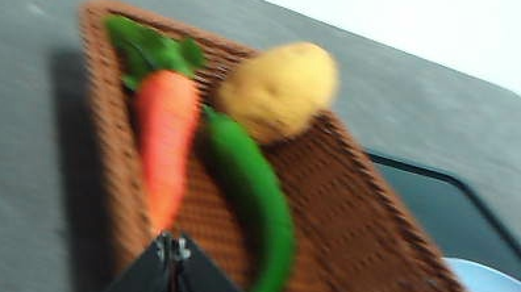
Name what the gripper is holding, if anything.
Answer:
Nothing that can be seen
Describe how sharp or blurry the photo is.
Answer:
The photo is quite blurry, with soft edges on the objects.
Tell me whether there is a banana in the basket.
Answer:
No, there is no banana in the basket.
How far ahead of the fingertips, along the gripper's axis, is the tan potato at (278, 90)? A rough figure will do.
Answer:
about 28cm
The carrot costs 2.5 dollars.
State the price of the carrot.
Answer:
The carrot costs 2.5 dollars.
